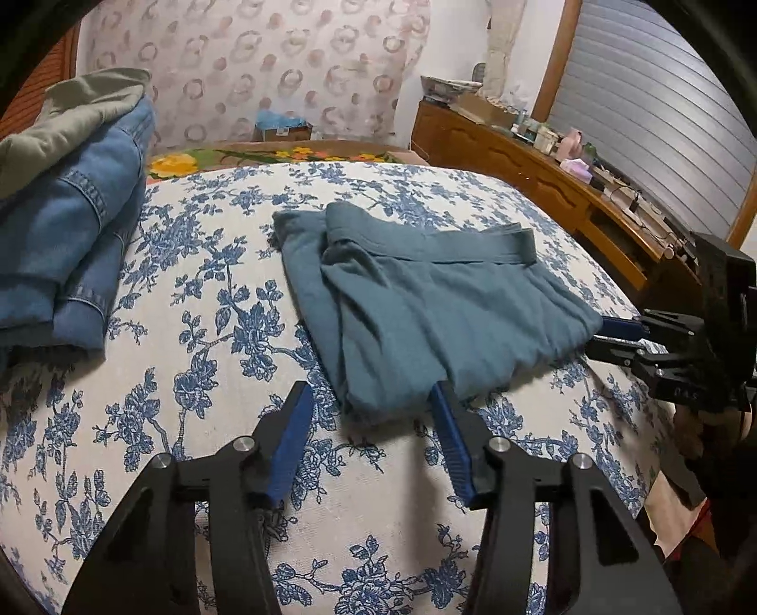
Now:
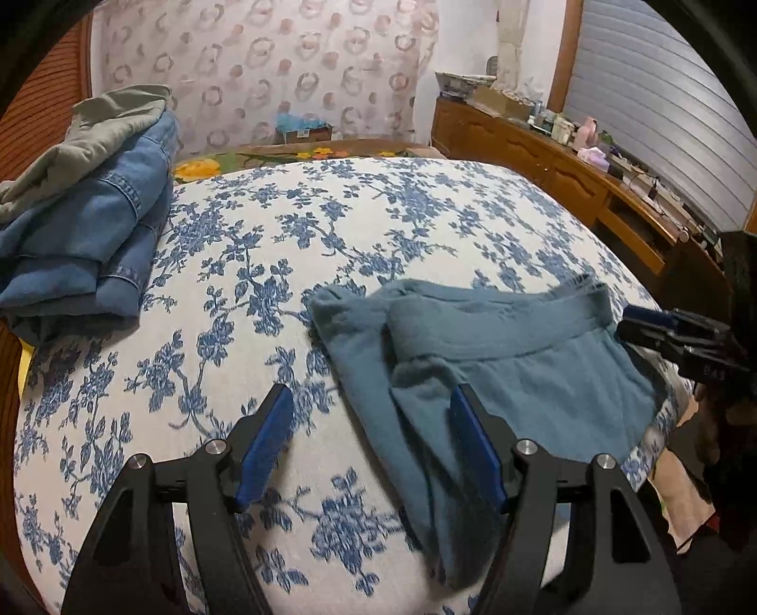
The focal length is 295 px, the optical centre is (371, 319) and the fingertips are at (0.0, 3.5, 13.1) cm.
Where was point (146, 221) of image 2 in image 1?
[112, 228]
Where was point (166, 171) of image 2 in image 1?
[138, 168]
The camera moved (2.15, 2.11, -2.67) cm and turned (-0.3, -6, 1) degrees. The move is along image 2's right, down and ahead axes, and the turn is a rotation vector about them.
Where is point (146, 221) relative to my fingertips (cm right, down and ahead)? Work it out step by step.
Match in image 1: (112, 228)
Lens distortion: too large to triangulate
Depth ≈ 18.7 cm
Right of the camera ≈ -19.3 cm
Down from the camera ≈ -8.4 cm
Offset = (right, down, depth) - fingertips = (-19.3, -8.4, 18.7) - (0.0, 3.5, 13.1) = (-19.3, -11.9, 5.6) cm
Would closing now pinch that exact spot? no
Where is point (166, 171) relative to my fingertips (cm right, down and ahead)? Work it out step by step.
Match in image 1: (138, 168)
Lens distortion: too large to triangulate
Depth ≈ 19.7 cm
Right of the camera ≈ -18.9 cm
Down from the camera ≈ -13.7 cm
Offset = (right, down, depth) - fingertips = (-18.9, -13.7, 19.7) - (0.0, 3.5, 13.1) = (-18.9, -17.2, 6.6) cm
Would closing now pinch that exact spot? no
